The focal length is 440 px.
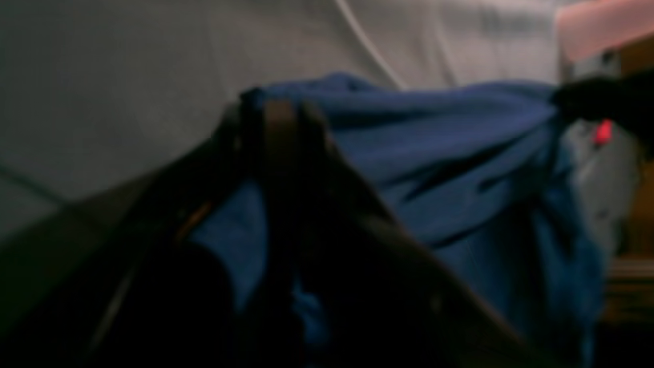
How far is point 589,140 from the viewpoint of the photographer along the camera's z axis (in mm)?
738

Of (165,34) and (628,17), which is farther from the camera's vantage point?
(628,17)

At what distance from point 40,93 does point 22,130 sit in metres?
0.013

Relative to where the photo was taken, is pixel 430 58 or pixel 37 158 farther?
pixel 430 58

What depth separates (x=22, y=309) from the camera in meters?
0.107

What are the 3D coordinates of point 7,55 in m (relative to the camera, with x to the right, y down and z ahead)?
(-0.091, -0.037, 0.112)

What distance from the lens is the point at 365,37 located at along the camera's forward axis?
0.850 feet

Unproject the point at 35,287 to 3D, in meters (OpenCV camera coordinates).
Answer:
(-0.079, 0.028, 0.110)

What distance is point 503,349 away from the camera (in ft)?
0.194

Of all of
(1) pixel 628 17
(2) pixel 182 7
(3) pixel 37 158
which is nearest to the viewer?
(3) pixel 37 158

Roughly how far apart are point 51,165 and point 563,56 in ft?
2.363

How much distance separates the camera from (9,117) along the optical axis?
0.110 meters

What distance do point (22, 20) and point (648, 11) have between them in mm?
789

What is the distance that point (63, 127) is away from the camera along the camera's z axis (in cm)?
12.1

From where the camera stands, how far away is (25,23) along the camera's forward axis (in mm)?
117

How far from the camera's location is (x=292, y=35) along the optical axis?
8.19 inches

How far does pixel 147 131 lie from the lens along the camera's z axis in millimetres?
142

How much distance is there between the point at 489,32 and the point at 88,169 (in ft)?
1.343

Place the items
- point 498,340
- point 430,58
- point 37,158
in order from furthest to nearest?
point 430,58
point 37,158
point 498,340

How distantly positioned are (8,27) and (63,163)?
4.2cm

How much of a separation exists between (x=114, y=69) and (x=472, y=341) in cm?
13.1

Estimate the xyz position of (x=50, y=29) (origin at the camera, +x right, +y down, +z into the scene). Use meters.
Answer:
(-0.084, -0.047, 0.122)

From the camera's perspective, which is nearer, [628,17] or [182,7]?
[182,7]
